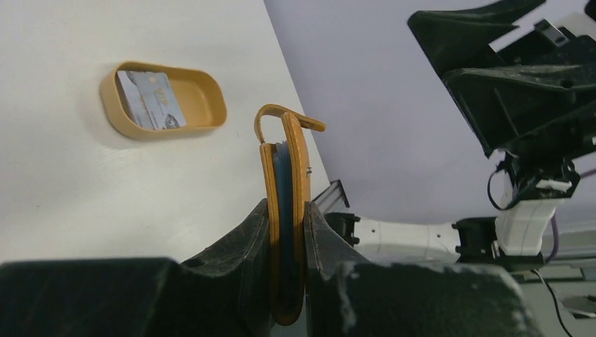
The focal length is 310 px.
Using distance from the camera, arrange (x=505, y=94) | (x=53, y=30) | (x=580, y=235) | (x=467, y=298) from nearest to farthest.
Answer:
(x=467, y=298) → (x=505, y=94) → (x=53, y=30) → (x=580, y=235)

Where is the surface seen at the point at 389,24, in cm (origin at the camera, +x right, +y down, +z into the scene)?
(21.5, -36.2, 74.4)

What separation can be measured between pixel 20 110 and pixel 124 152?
11.4 centimetres

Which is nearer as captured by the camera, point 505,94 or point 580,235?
point 505,94

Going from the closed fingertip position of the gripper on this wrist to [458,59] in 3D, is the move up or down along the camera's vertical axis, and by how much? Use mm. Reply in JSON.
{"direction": "up", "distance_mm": 123}

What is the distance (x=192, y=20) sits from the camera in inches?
22.86

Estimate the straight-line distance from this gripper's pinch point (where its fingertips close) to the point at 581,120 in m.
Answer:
0.298

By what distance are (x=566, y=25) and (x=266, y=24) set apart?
0.695 metres

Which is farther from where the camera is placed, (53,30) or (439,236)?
(439,236)

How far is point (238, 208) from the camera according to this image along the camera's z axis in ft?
1.861

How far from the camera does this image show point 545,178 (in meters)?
0.323

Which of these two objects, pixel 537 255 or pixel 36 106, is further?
pixel 537 255

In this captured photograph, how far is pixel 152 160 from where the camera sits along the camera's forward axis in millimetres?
445

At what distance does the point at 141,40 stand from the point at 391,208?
28.73 inches

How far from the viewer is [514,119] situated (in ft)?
0.759

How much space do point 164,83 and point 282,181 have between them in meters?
0.416

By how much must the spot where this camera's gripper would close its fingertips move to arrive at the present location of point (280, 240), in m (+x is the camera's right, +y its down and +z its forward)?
(-0.003, 0.009, -0.035)

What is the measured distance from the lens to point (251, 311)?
0.231 feet

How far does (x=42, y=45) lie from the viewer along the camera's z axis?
0.362m

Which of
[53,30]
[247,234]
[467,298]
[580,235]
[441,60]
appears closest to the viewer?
[467,298]

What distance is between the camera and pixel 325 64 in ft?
2.756

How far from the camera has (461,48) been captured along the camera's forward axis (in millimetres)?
276

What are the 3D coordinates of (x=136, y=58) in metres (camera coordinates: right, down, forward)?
(-0.254, -0.174, 0.464)

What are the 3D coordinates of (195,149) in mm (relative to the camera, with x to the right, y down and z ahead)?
(-182, -39, 516)

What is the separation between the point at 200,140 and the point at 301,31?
488 millimetres

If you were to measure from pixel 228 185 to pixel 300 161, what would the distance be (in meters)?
0.463

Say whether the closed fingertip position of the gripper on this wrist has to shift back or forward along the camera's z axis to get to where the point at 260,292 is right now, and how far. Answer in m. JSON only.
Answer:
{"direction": "back", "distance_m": 0.065}
